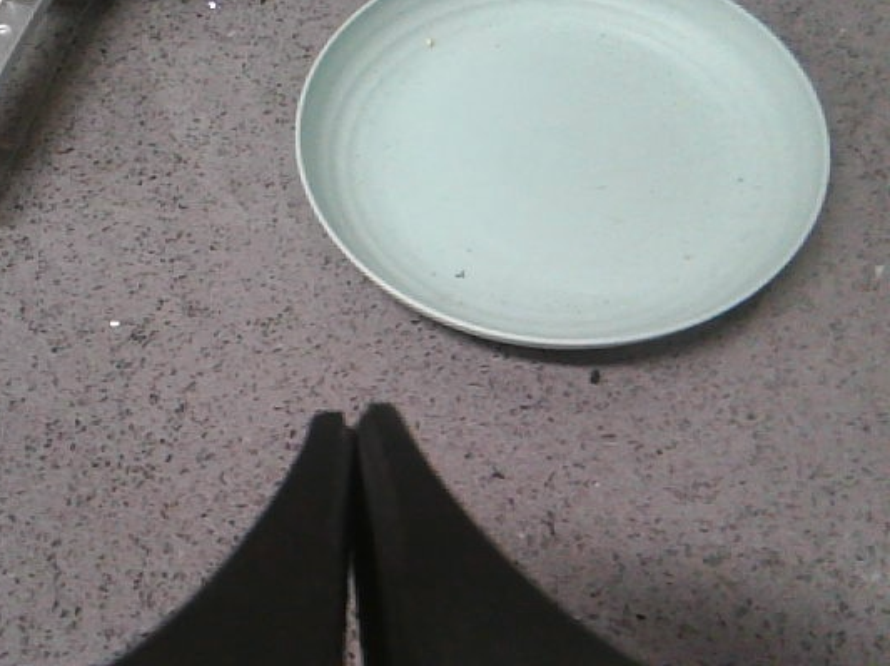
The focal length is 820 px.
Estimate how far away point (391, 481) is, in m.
0.09
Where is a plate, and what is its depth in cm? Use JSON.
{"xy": [561, 147], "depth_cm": 34.5}
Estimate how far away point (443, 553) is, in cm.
7.7
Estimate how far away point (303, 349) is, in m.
0.31
